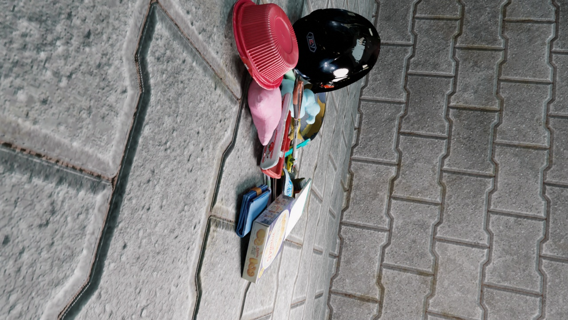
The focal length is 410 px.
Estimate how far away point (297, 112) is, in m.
1.101
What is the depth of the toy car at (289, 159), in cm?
128.3
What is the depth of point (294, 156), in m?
1.344
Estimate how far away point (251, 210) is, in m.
0.986
